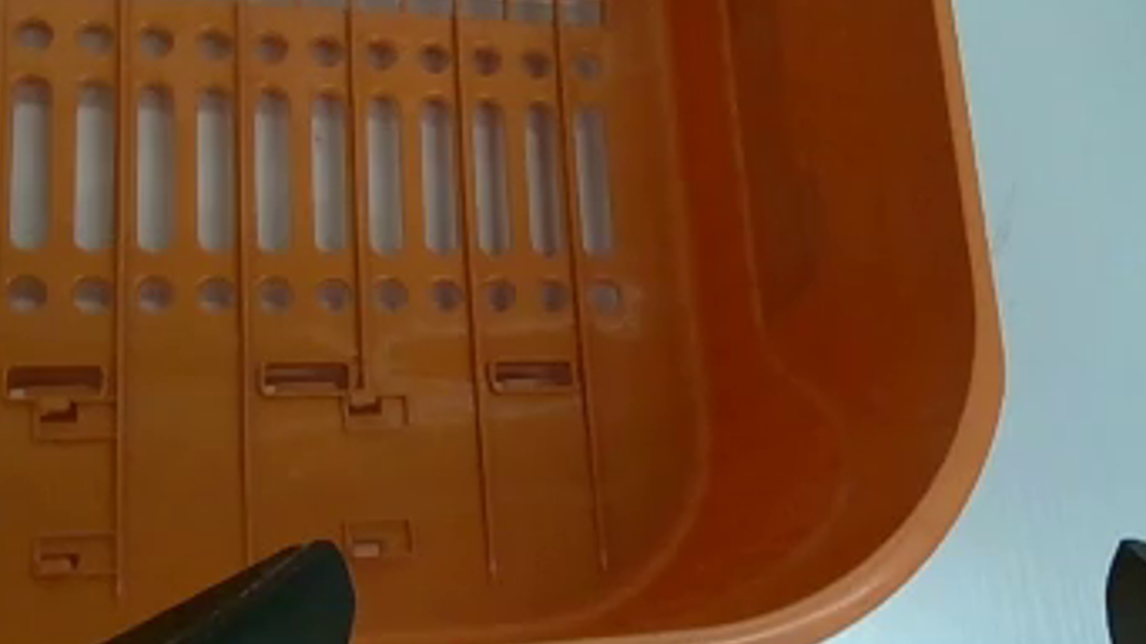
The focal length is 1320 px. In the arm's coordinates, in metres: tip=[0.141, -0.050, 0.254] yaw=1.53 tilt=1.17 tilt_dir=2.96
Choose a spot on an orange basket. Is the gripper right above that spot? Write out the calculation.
Orange basket: pixel (323, 62)
Going straight down, the gripper lands at: (584, 634)
Offset right in the image ≈ -0.056 m
Offset up in the image ≈ 0.182 m
Image right, in the arm's axes = (cos(yaw), sin(yaw)) = (cos(1.53), sin(1.53)) = (0.041, 0.999)
Image up, in the arm's axes = (-sin(yaw), cos(yaw)) = (-0.999, 0.041)
Move = offset right × image right + offset up × image up = -0.056 × (0.041, 0.999) + 0.182 × (-0.999, 0.041) = (-0.184, -0.048) m
New position = tip + move = (0.141, -0.050) + (-0.184, -0.048) = (-0.043, -0.098) m
Distance to move = √((-0.184)² + (-0.048)²) = 0.190 m
Lined up (within 0.02 m)? 0.190 ≥ 0.02, so no
